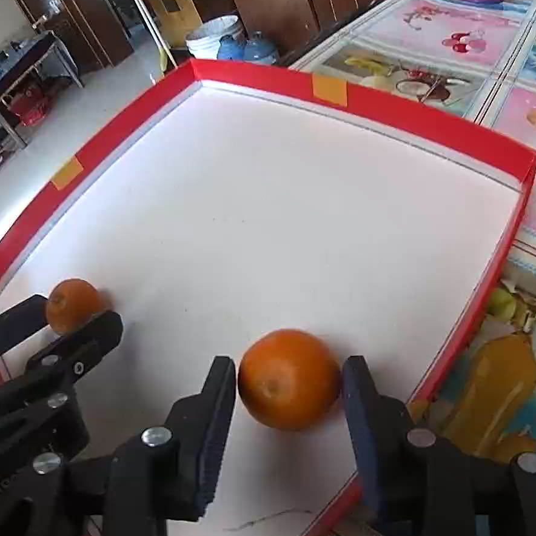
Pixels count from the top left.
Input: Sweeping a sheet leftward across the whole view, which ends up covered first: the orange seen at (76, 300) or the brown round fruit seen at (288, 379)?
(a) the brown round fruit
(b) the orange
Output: (a)
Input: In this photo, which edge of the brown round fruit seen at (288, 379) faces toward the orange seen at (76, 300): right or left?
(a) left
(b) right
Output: (a)
